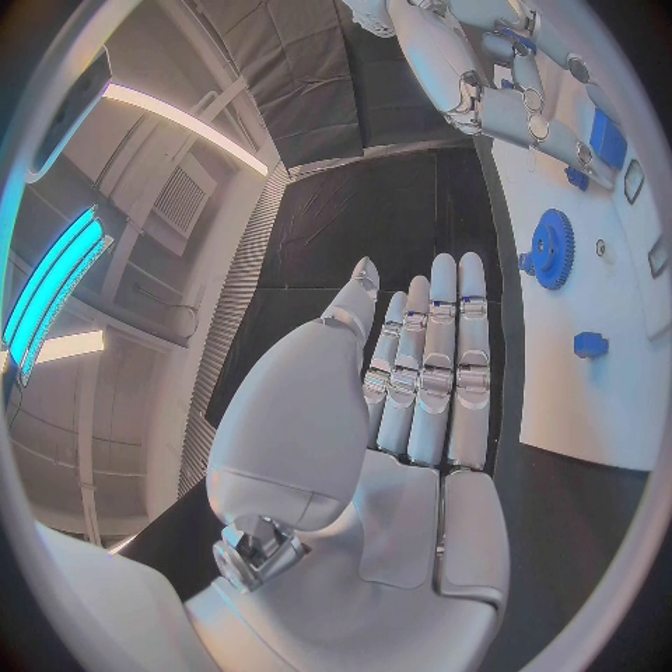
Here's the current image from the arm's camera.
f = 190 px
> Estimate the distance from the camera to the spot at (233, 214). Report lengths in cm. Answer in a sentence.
Its depth is about 173.7 centimeters.
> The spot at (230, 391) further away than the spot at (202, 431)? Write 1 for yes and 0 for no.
0
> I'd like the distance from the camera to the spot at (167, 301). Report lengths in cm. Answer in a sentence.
It's roughly 157.5 centimeters from the lens.
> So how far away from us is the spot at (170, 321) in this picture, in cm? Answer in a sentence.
The depth is 157.4 centimeters.
